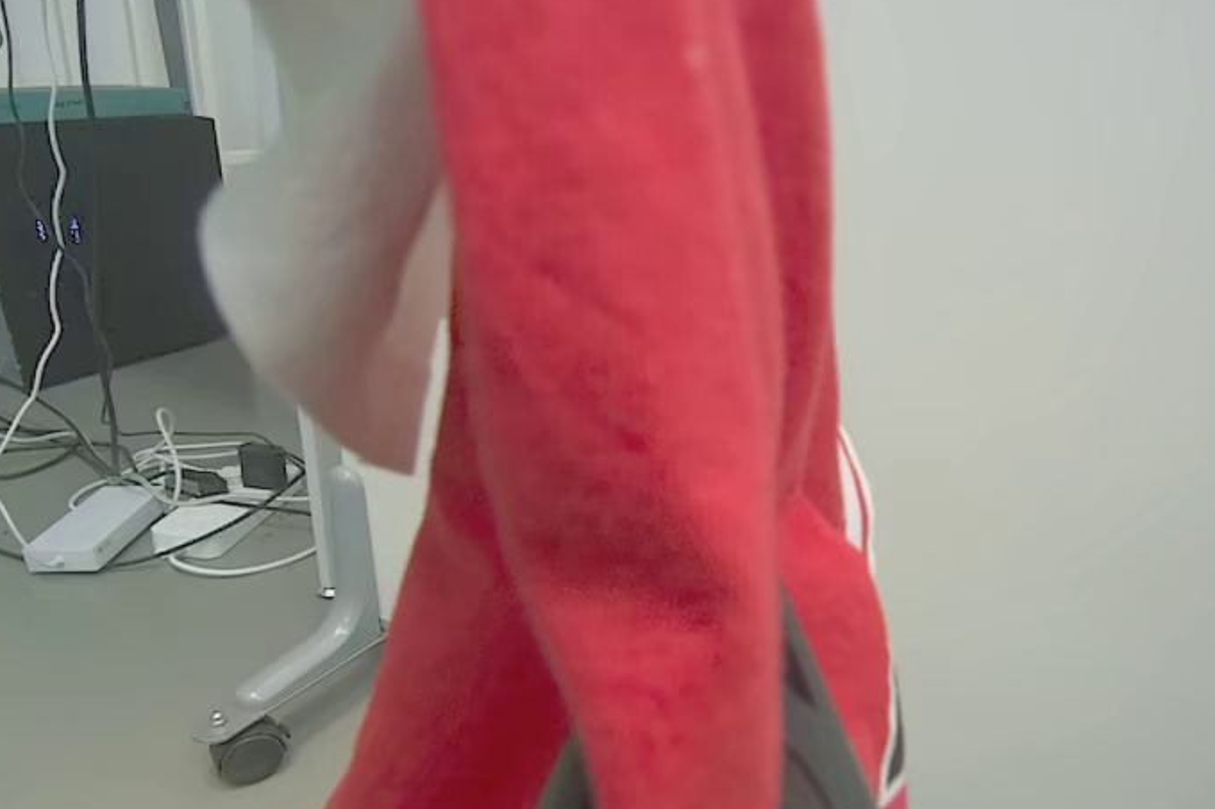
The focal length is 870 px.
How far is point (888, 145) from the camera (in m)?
0.519
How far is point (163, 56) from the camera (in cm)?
171.8
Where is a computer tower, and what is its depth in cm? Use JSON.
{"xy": [145, 158], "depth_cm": 173.6}
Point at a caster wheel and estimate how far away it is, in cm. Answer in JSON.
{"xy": [249, 756], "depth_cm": 78.3}
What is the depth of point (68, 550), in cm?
108.9
